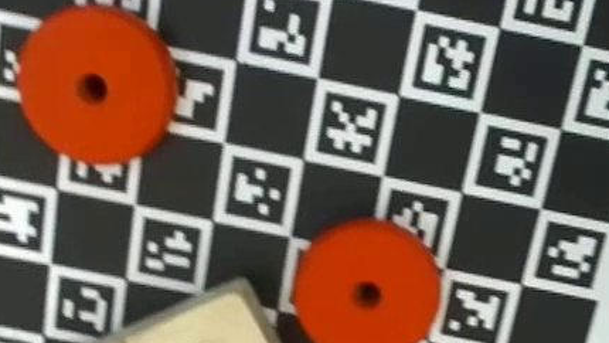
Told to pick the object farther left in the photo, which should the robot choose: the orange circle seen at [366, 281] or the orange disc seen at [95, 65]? the orange disc
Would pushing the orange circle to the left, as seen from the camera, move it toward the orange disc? yes
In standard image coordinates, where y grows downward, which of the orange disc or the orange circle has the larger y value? the orange circle
